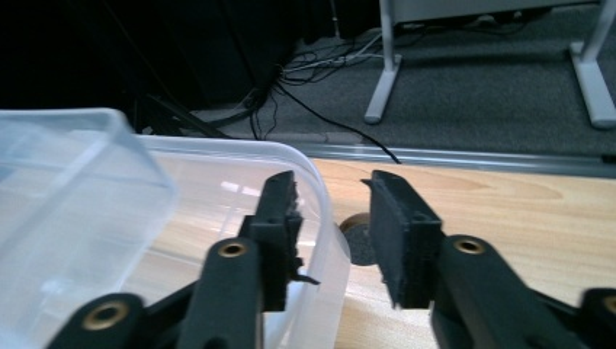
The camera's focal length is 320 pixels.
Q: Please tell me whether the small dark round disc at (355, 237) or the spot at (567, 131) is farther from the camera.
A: My answer is the spot at (567, 131).
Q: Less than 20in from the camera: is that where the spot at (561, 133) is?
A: nope
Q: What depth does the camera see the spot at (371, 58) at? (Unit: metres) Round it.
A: It's roughly 1.67m from the lens.
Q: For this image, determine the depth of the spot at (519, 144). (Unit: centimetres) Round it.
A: The depth is 110cm.
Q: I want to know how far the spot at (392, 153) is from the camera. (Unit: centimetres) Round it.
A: 121cm.
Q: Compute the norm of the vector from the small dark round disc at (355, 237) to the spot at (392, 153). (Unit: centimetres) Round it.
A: 99cm or so.
